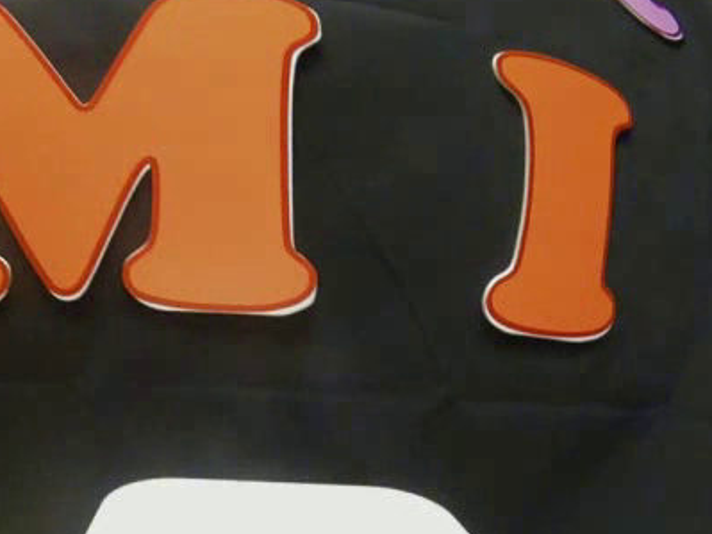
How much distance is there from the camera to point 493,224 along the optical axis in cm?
49.3

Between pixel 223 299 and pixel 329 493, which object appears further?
pixel 223 299

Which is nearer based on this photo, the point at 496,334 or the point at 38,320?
the point at 38,320

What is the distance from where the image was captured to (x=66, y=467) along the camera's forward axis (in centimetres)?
42.1

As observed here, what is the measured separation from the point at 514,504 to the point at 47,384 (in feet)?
1.634

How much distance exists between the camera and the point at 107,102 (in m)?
0.381

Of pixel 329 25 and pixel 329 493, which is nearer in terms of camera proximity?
pixel 329 493

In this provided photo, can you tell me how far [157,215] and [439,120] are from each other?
0.249 meters

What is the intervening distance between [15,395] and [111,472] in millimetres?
119

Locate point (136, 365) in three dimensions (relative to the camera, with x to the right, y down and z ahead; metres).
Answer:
(-0.174, 0.088, 0.423)

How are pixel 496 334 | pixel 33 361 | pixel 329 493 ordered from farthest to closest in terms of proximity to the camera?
pixel 496 334 > pixel 33 361 > pixel 329 493

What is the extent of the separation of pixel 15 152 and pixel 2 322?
0.155m

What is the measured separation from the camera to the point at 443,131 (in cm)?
46.9

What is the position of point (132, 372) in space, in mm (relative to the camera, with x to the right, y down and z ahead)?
(-178, 95, 423)

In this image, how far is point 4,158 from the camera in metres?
0.360

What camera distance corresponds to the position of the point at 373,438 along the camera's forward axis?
19.64 inches

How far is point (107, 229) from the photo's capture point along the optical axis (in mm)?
393

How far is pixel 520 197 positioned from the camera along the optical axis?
49.6 centimetres

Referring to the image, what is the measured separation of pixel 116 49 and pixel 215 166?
0.411ft

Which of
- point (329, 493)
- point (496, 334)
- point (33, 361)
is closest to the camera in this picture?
point (329, 493)

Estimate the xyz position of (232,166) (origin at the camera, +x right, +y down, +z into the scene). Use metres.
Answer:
(-0.084, -0.084, 0.417)

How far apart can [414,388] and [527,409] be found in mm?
133

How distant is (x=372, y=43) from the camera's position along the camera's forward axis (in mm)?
443
